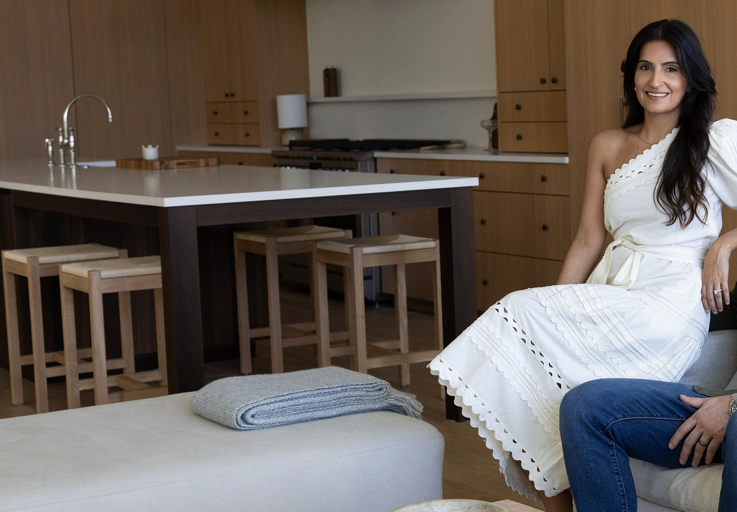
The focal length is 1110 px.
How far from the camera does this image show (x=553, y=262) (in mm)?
5120

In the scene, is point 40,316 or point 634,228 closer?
point 634,228

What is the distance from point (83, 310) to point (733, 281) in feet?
8.86

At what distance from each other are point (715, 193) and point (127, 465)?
1401mm

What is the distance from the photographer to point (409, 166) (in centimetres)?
600

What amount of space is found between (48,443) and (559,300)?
3.64 feet

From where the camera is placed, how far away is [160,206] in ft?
11.1

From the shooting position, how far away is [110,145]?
28.0 feet

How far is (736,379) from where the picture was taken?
95.2 inches

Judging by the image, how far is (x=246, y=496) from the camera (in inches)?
84.8

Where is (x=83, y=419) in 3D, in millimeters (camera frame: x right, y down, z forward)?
(-625, 359, 2496)

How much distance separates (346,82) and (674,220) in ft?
18.0

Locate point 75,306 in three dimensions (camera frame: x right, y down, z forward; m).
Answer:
(-1.28, 0.22, 4.94)

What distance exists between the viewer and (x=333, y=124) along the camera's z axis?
7.97 metres

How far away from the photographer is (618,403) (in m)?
2.15

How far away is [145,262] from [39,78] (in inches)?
192

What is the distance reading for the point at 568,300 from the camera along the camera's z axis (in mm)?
2430

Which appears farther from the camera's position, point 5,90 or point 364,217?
point 5,90

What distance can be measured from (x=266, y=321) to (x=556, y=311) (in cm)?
275

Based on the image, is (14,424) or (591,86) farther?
(591,86)

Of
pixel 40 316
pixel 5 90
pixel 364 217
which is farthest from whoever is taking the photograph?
pixel 5 90

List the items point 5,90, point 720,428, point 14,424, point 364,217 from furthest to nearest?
point 5,90
point 364,217
point 14,424
point 720,428

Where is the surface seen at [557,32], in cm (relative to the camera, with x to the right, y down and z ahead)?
(89, -105, 515)
